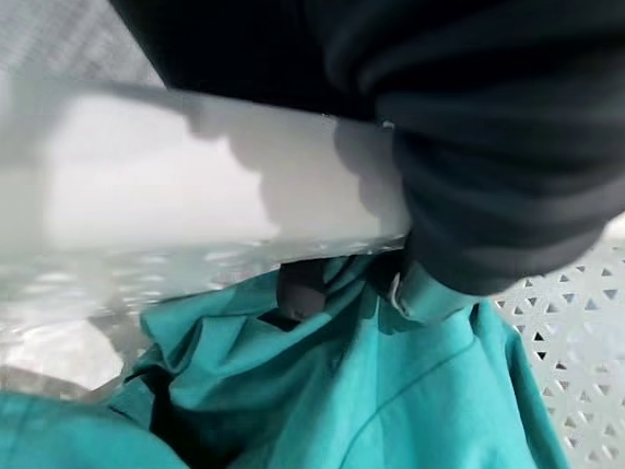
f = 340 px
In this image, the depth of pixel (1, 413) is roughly 8.5 cm.
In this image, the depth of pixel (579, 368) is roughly 16.1 cm.
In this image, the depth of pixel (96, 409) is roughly 9.8 cm.
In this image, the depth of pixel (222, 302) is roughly 11.6 cm.
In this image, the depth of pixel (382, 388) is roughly 10.3 cm.
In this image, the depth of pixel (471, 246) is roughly 6.3 cm.
